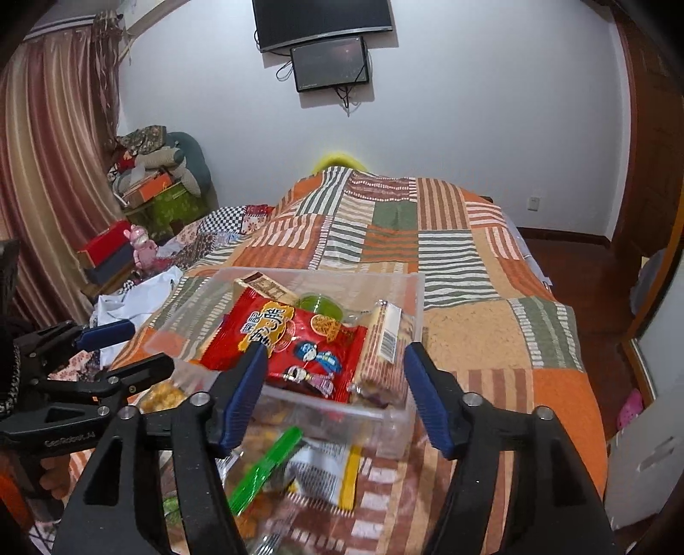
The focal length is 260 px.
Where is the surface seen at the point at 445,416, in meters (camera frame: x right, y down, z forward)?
(0.036, 0.042, 0.072)

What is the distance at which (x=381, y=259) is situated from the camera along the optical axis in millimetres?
519

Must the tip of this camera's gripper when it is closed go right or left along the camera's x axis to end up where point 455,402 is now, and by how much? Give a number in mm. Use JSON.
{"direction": "right", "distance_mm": 40}

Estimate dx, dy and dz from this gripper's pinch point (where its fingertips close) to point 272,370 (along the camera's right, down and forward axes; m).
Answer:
(-0.046, 0.027, 0.055)

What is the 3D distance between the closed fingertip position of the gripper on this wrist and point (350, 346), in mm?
94

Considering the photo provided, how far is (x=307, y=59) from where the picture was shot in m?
1.01

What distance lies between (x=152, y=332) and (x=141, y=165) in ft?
5.26

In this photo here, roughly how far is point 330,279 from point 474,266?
11.37 inches

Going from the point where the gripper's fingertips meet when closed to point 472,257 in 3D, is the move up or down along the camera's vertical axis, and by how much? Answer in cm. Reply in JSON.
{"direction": "up", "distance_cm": 8.6}

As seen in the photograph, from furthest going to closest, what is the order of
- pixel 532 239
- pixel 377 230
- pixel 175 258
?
pixel 532 239 → pixel 175 258 → pixel 377 230

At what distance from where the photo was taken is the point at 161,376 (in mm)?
137

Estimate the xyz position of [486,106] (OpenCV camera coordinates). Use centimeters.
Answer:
(83.8, -98.0, 103.2)

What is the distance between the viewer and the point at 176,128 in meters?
1.40

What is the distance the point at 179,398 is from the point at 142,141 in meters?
2.02

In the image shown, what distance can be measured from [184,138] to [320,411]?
6.273ft

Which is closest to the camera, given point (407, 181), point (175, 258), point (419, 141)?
point (407, 181)

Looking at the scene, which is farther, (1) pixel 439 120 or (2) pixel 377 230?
(1) pixel 439 120

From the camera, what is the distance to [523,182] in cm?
124.7

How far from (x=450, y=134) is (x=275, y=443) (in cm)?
157.0

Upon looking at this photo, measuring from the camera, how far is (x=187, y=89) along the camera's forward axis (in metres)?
1.21

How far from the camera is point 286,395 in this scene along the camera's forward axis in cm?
16.1

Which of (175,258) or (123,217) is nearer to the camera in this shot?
(175,258)

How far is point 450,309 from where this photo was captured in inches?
12.51

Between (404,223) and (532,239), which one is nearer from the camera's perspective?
(404,223)

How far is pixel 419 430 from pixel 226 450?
182 mm

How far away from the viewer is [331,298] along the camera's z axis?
0.29 meters

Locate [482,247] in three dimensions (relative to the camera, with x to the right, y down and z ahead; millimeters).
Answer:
(301, -74, 477)
